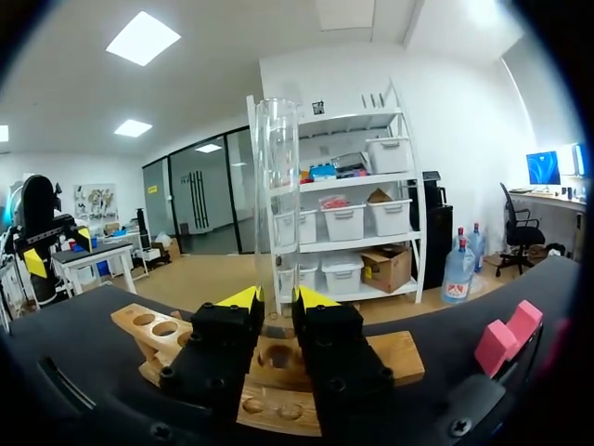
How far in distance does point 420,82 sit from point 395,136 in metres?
0.83

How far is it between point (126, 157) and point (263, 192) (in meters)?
5.40

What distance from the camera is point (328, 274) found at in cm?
131.6

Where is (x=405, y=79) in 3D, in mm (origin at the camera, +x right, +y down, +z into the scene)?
(1266, -1436, 1382)

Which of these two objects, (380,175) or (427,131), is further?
(427,131)

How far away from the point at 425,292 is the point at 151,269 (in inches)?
154.06

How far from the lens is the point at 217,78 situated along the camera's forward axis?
6.759 ft

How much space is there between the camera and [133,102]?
1.93 m

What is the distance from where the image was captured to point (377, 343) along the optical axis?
0.08 metres

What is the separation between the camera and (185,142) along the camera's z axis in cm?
351.3

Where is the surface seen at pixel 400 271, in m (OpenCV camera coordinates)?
(0.843, 0.402, 1.207)

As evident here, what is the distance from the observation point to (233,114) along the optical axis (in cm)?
319.3

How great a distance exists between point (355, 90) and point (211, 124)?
2829 mm

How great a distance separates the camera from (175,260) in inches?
132.72

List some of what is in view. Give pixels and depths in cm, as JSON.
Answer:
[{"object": "test tube", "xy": [277, 186], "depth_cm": 9.6}]

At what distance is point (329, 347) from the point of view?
0.06m

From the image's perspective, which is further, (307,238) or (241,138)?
(241,138)

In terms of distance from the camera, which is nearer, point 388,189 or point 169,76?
point 388,189
